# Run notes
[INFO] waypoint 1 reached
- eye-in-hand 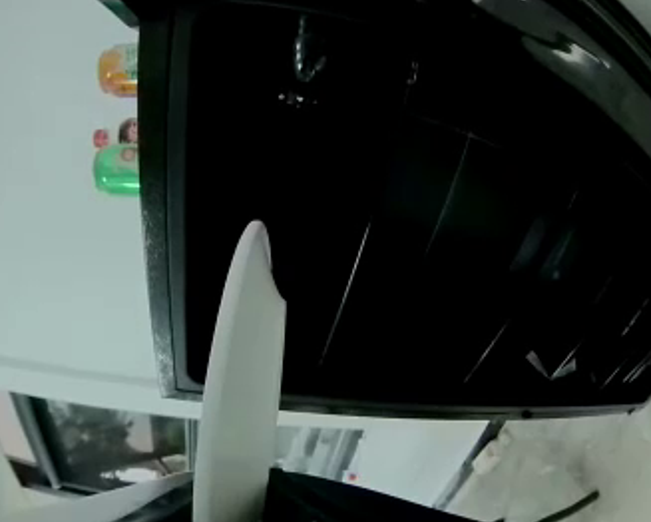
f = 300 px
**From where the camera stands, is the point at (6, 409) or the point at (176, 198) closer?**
The point at (176, 198)

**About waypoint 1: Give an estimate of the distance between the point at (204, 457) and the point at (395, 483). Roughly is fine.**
1122 mm

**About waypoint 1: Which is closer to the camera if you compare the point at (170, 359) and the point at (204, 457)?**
The point at (204, 457)

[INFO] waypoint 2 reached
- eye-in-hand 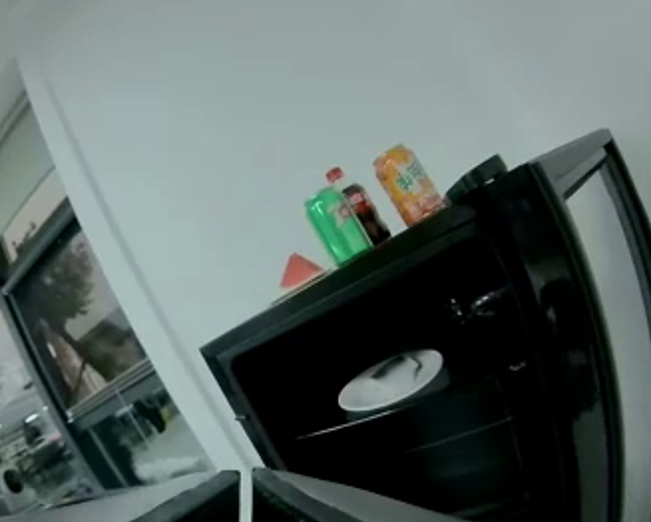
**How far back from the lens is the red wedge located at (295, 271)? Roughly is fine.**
561 mm

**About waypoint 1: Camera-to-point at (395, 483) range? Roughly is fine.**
893 mm

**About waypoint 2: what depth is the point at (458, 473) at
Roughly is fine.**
522 mm

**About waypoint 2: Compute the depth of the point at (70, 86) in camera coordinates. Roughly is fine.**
713 mm

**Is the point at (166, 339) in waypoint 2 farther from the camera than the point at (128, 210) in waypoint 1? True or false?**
True

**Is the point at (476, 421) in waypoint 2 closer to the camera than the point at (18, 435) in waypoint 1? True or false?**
True

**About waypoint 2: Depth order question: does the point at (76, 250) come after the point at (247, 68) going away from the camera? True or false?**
True

